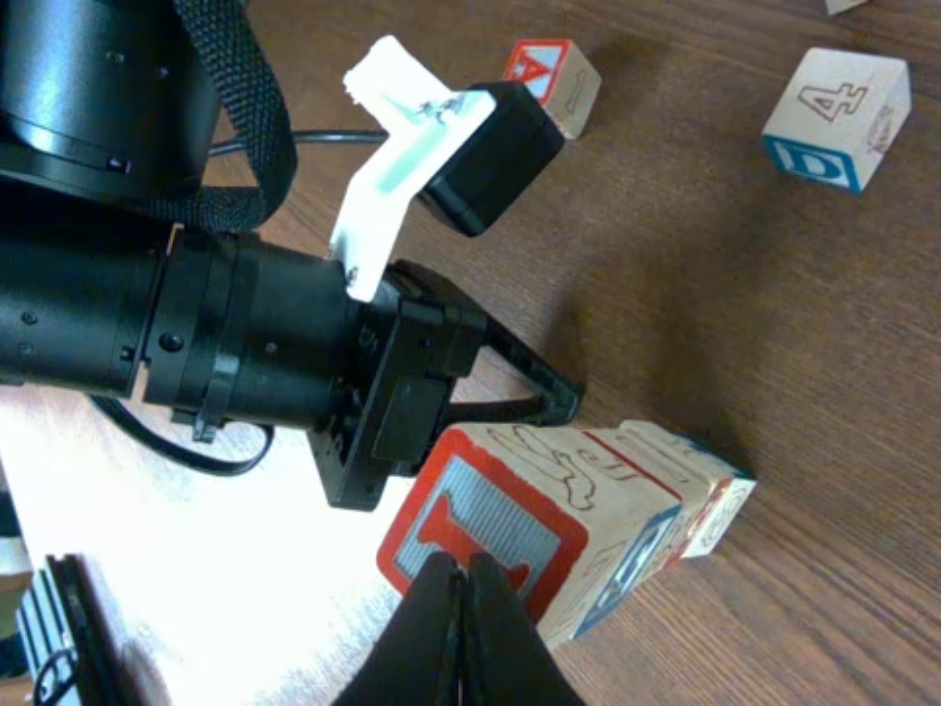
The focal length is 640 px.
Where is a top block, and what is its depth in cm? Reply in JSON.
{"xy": [843, 108], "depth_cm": 19.4}
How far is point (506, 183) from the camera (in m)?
0.189
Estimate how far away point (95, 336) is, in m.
0.164
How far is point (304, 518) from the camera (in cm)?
34.6
